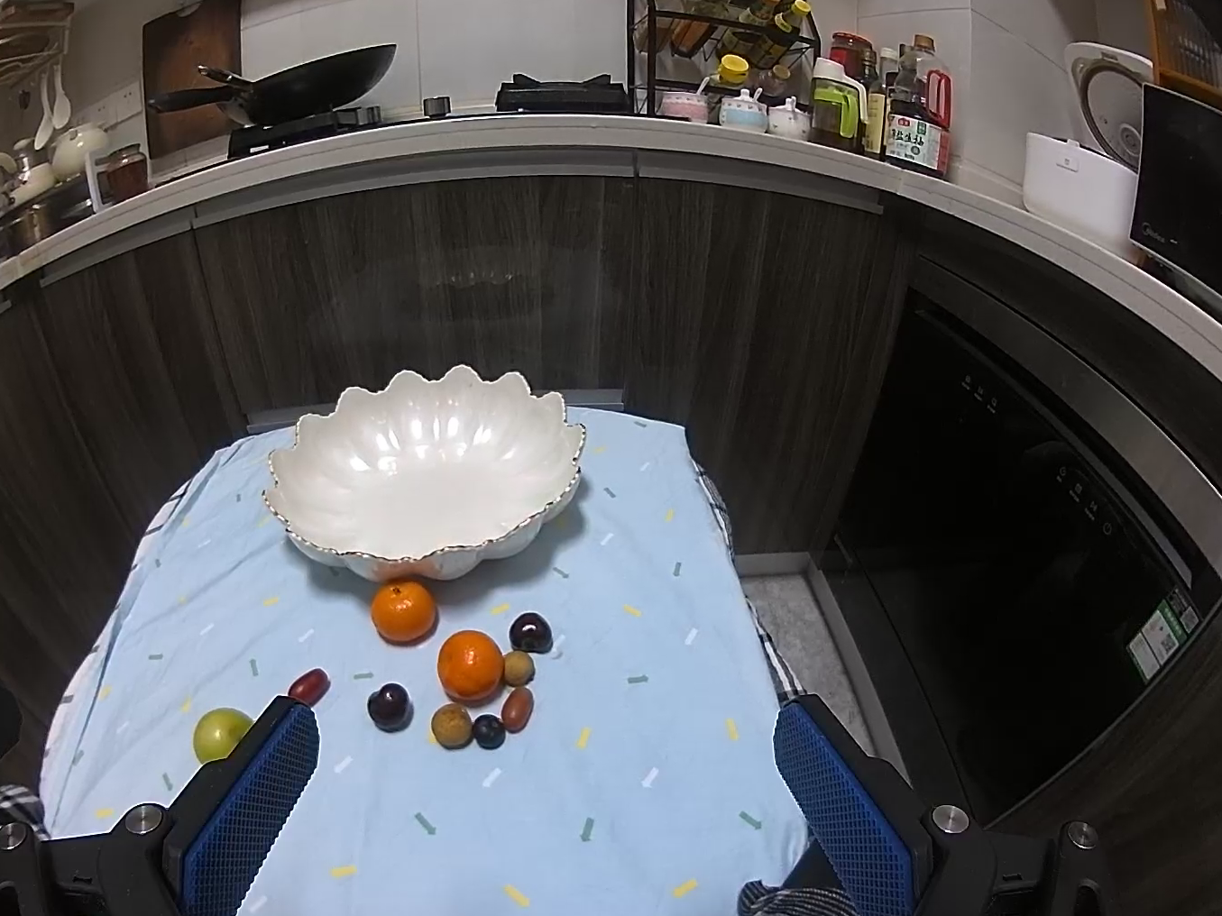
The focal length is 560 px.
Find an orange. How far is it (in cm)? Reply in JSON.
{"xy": [404, 610], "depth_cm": 38.7}
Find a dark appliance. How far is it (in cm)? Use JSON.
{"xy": [986, 570], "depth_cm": 52.7}
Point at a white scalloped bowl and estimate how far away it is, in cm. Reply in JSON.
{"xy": [425, 476], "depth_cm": 54.7}
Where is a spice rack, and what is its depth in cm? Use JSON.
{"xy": [650, 81], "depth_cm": 71.9}
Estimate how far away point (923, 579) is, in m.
0.662
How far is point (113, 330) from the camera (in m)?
0.638
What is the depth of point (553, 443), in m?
0.515
